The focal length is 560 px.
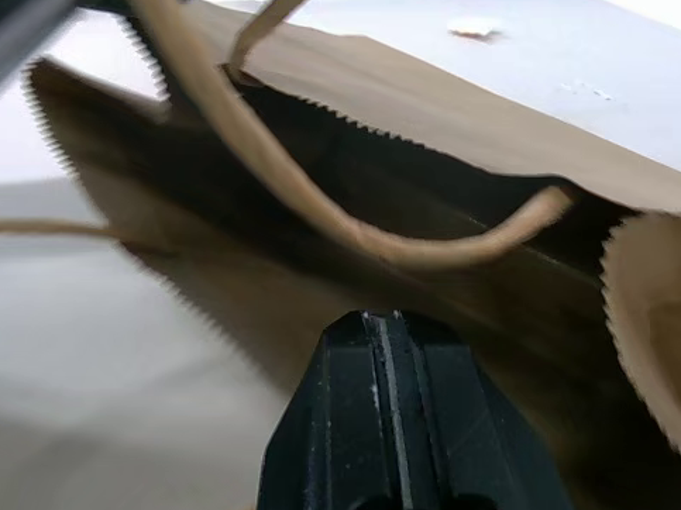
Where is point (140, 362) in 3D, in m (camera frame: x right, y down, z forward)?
(-0.060, 0.032, 0.163)

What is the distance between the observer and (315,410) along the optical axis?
0.067m

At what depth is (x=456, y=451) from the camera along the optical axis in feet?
0.198

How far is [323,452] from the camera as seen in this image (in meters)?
0.060

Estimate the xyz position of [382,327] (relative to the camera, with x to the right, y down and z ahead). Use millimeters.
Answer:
(6, 10, 79)

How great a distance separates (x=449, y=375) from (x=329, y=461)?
0.065ft

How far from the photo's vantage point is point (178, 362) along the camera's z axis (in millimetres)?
162

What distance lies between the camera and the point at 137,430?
14.6 centimetres

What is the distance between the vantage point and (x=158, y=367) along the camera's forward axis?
6.36 inches

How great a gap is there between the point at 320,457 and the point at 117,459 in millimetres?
100

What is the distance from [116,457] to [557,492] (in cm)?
11.7

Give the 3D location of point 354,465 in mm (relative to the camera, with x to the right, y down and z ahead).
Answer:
(1, 22, 58)

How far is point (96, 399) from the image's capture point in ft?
0.505

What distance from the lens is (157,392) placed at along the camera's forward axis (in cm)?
15.6

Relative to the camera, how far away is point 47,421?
0.148 meters
